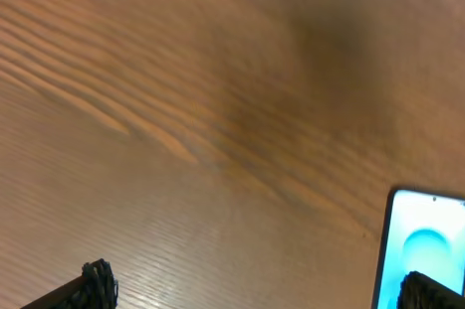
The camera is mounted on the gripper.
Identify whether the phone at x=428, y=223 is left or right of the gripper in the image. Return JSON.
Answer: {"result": "right"}
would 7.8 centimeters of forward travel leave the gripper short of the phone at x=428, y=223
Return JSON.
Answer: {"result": true}
